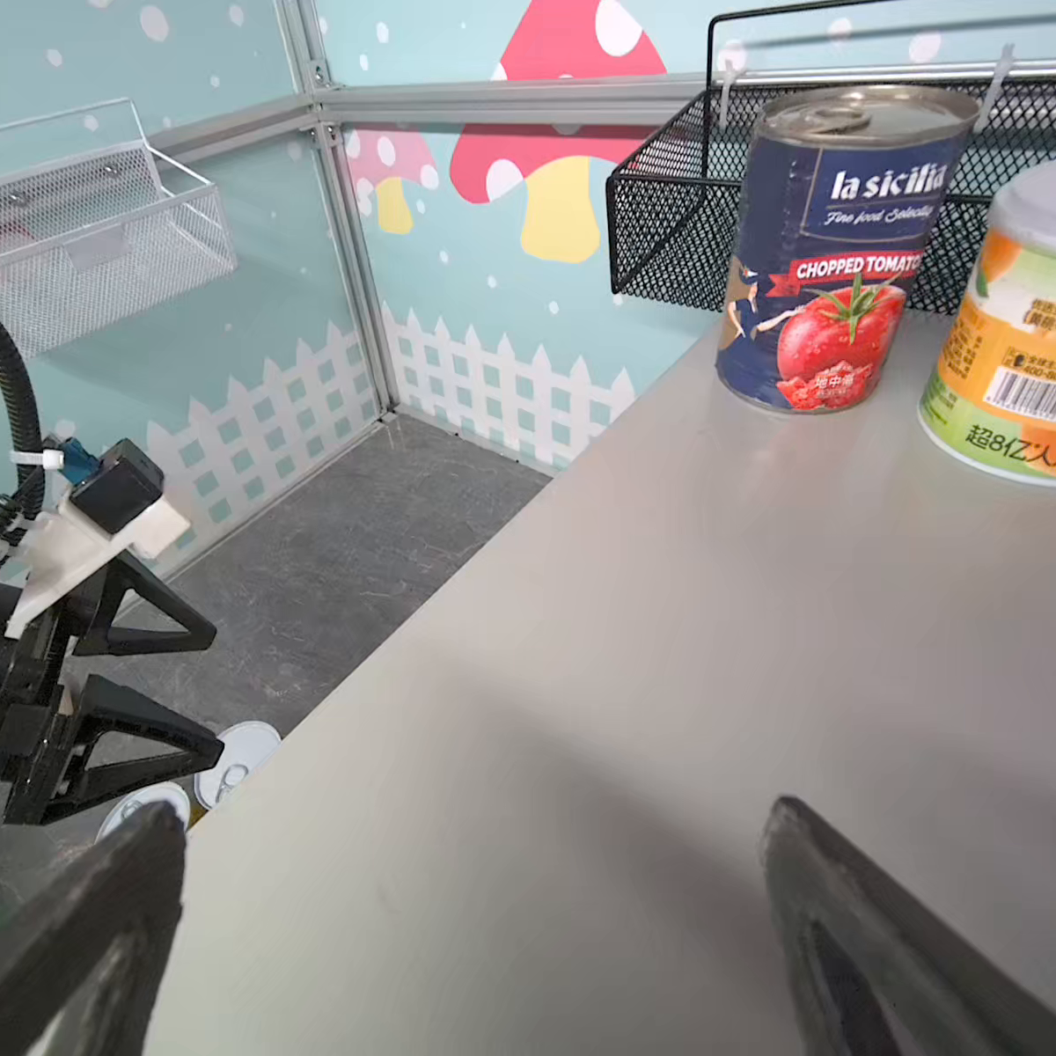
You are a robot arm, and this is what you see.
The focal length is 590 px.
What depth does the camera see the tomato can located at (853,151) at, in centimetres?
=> Its depth is about 20.7 cm.
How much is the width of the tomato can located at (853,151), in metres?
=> Approximately 0.071 m.
